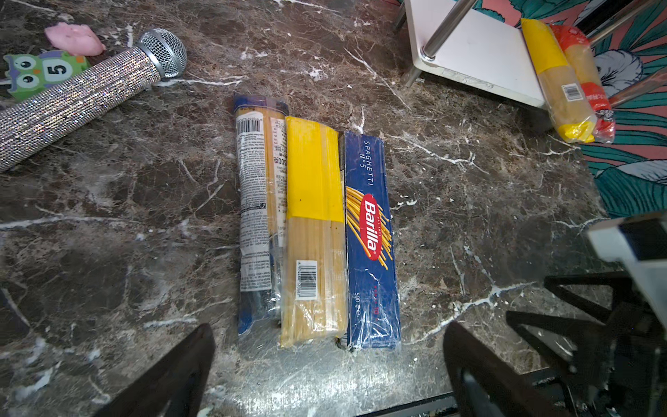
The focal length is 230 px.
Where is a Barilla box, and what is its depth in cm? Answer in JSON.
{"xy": [373, 329], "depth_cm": 26.9}
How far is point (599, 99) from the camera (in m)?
0.48
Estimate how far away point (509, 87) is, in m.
0.46
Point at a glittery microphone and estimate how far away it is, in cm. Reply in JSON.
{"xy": [70, 113], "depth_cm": 24.5}
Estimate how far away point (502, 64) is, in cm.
47.9
